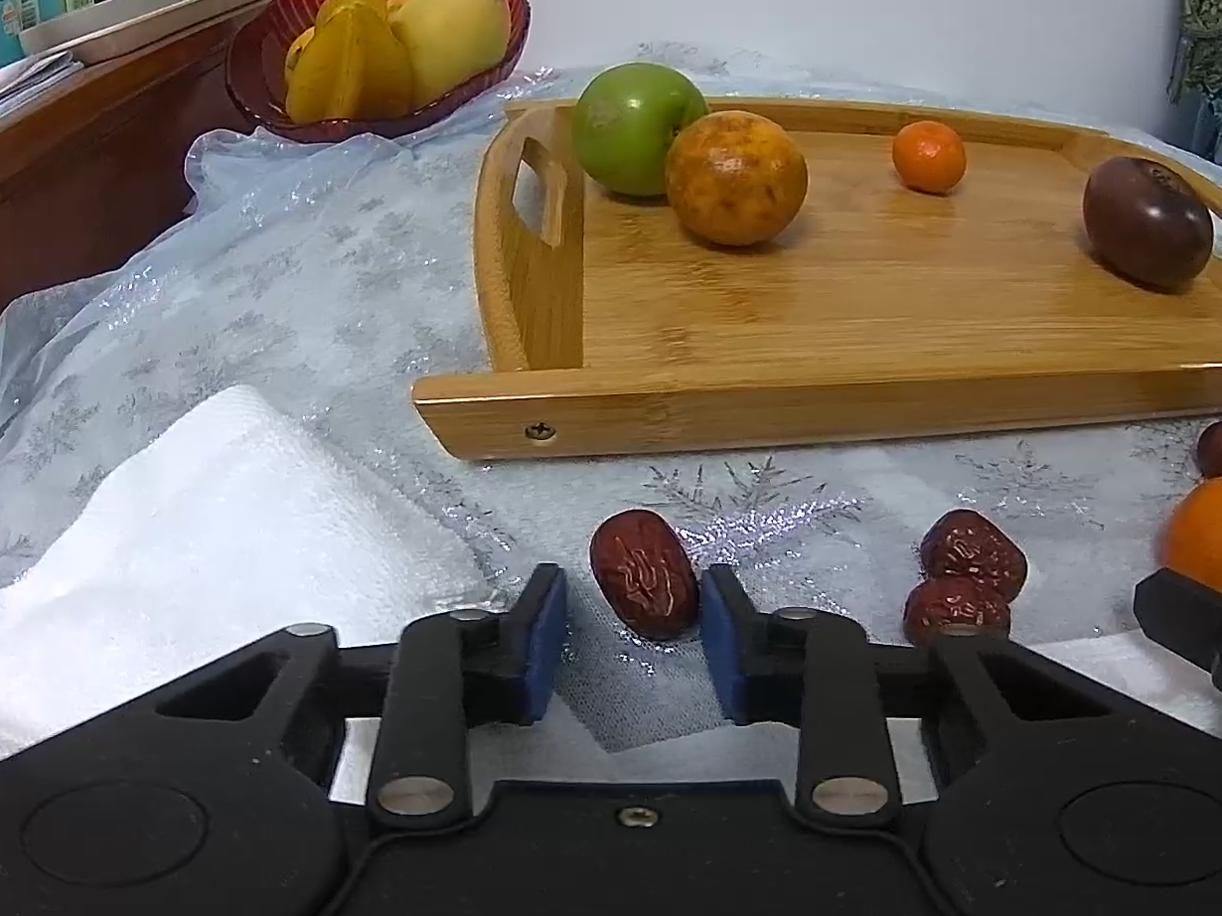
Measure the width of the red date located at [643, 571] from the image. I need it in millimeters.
The estimated width of the red date located at [643, 571] is 20 mm.
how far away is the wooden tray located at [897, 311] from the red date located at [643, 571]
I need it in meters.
Between the red date located at [643, 571] and the wooden tray located at [897, 311], the distance is 0.142 m.
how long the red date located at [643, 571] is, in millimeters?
The span of the red date located at [643, 571] along its longest direction is 31 mm.
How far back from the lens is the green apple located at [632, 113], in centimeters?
The z-distance from the camera to the green apple located at [632, 113] is 27.9 cm.
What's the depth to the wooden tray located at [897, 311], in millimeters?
Seen from the camera, the wooden tray located at [897, 311] lies at a depth of 246 mm.
